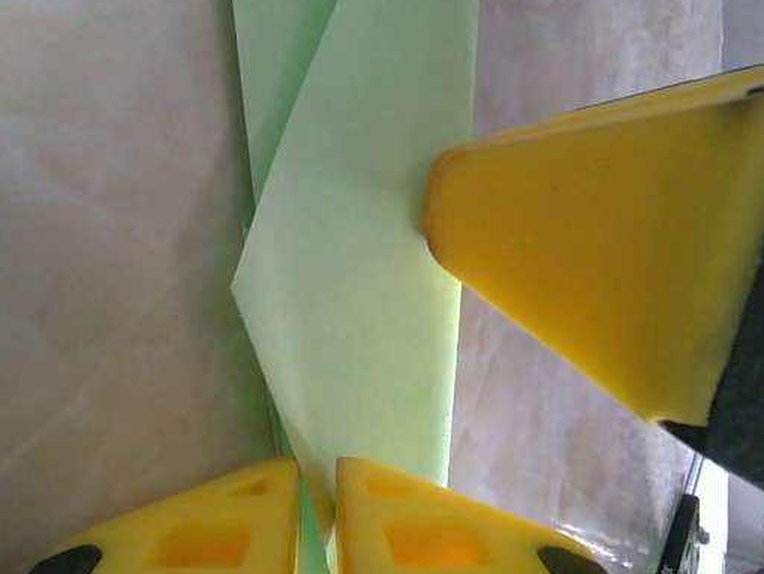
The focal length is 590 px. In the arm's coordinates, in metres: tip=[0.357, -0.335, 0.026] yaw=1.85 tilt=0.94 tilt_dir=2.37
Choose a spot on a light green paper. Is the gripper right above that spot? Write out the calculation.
Light green paper: at (346, 300)
Going straight down, the gripper lands at: (310, 484)
Error right in the picture ~ 0.006 m
Error up in the picture ~ 0.029 m
Picture right, in the arm's axes = (cos(yaw), sin(yaw)) = (cos(1.85), sin(1.85)) = (-0.276, 0.961)
Picture up, in the arm's axes = (-sin(yaw), cos(yaw)) = (-0.961, -0.276)
Move = error right * picture right + error up * picture up = 0.006 * (-0.276, 0.961) + 0.029 * (-0.961, -0.276) = (-0.030, -0.002) m
Goal = tip + move = (0.357, -0.335) + (-0.030, -0.002) = (0.327, -0.337) m
Length of the move = sqrt((-0.030)**2 + (-0.002)**2) = 0.030 m
Lined up (within 0.02 m)? 0.030 >= 0.02, so no
